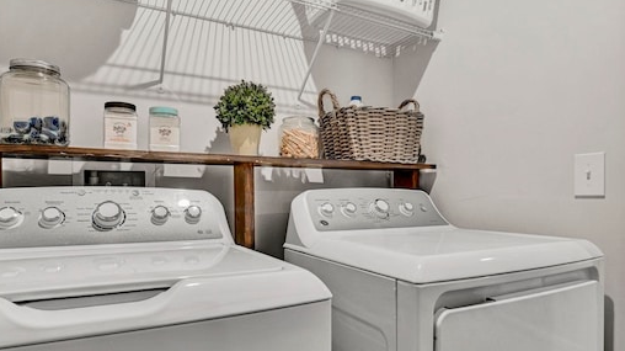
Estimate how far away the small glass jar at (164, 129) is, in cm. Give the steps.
Opposite edges: (164, 106), (164, 151)
True size ≈ 14.1 cm
Size in pixels = 151 − 106 = 45 px
Focal length ≈ 390 px
Depth = focal length × true size ÷ size in pixels = 390 × 14.1 ÷ 45 = 122.2 cm
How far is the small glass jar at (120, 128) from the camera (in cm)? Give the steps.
Opposite edges: (120, 101), (120, 149)
True size ≈ 14.4 cm
Size in pixels = 149 − 101 = 48 px
Depth = focal length × true size ÷ size in pixels = 390 × 14.4 ÷ 48 = 117.0 cm
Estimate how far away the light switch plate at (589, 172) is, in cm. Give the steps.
Opposite edges: (589, 152), (589, 198)
True size ≈ 13.4 cm
Size in pixels = 198 − 152 = 46 px
Depth = focal length × true size ÷ size in pixels = 390 × 13.4 ÷ 46 = 113.6 cm
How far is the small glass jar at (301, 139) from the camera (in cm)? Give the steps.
Opposite edges: (298, 115), (298, 158)
True size ≈ 15.7 cm
Size in pixels = 158 − 115 = 43 px
Depth = focal length × true size ÷ size in pixels = 390 × 15.7 ÷ 43 = 142.4 cm
